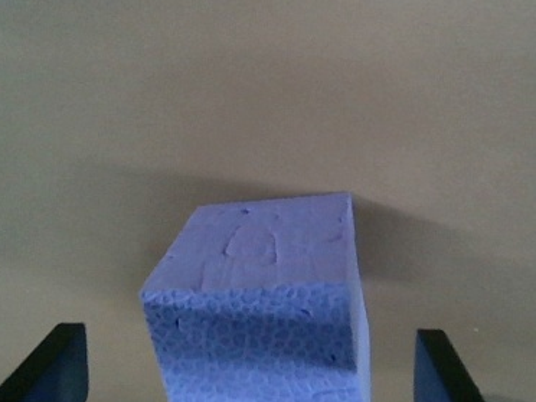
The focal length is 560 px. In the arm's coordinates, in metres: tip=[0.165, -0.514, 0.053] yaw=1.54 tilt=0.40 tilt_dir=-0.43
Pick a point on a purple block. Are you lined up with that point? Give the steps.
Purple block: pixel (261, 346)
Spot straight below the gripper: (251, 355)
Gap right in the image ≈ 0.006 m
Gap up in the image ≈ 0.014 m
Image right, in the arm's axes = (cos(yaw), sin(yaw)) = (cos(1.54), sin(1.54)) = (0.031, 1.000)
Image up, in the arm's axes = (-sin(yaw), cos(yaw)) = (-1.000, 0.031)
Move = gap right × image right + gap up × image up = 0.006 × (0.031, 1.000) + 0.014 × (-1.000, 0.031) = (-0.014, 0.006) m
Target = tip + move = (0.165, -0.514) + (-0.014, 0.006) = (0.151, -0.508) m
Length of the move = √((-0.014)² + 0.006²) = 0.015 m
Lined up (within 0.02 m)? 0.015 < 0.02, so yes
